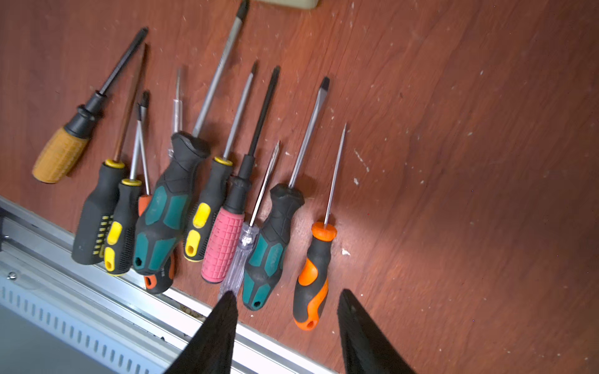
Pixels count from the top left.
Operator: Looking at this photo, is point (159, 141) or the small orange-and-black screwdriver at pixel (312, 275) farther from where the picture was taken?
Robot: Point (159, 141)
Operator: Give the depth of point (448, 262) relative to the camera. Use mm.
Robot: 161 millimetres
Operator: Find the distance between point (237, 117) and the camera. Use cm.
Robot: 16.6 centimetres
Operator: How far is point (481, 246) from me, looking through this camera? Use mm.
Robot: 155 millimetres
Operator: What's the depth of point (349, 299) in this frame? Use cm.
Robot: 8.7 centimetres
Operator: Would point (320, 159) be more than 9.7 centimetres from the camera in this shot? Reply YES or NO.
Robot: YES
